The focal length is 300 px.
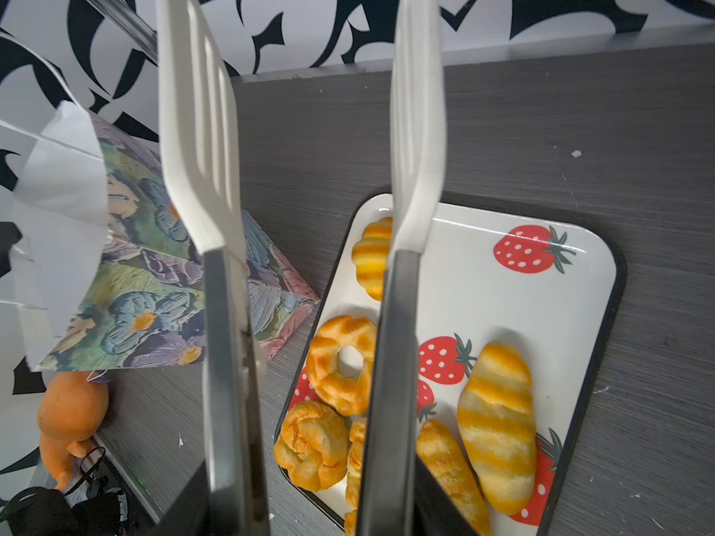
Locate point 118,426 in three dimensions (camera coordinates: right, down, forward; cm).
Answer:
(-44.9, 27.9, 50.1)

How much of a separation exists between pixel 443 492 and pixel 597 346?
0.926 ft

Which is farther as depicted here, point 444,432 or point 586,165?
point 586,165

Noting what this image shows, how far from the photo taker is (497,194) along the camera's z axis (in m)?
0.35

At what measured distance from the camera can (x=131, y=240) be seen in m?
0.18

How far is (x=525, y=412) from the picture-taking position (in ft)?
0.91

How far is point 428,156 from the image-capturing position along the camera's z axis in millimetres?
69

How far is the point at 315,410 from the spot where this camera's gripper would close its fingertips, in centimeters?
25.8

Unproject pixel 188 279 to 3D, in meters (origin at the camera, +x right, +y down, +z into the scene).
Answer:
(-0.138, 0.009, 0.227)

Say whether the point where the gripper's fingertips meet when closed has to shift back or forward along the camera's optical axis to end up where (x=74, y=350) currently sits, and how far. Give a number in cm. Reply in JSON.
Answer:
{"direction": "forward", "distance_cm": 9.0}

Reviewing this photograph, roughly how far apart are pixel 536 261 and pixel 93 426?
0.73m

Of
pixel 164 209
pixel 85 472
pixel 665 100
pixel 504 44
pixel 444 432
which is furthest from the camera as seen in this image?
pixel 85 472

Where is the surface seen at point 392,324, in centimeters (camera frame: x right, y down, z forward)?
(0.6, 1.1, 6.1)

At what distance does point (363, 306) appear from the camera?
377 millimetres

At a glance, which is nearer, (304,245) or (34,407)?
(304,245)

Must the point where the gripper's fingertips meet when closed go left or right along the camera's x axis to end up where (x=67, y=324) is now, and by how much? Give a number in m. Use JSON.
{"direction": "left", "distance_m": 0.172}

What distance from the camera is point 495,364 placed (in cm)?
29.2

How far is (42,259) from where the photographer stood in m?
0.24

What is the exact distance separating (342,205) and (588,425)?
1.085 ft

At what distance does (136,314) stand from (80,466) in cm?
54.6

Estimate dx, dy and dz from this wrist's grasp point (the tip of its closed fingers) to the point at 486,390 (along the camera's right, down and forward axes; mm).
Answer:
(127, 51, 193)

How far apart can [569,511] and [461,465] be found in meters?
0.09

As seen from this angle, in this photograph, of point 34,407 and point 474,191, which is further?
point 34,407

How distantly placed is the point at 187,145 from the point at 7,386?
2.692 feet

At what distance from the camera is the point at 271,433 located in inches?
15.25

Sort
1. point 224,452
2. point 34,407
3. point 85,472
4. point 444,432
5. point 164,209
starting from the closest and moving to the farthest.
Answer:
point 224,452 → point 164,209 → point 444,432 → point 85,472 → point 34,407

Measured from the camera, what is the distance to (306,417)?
33.2cm
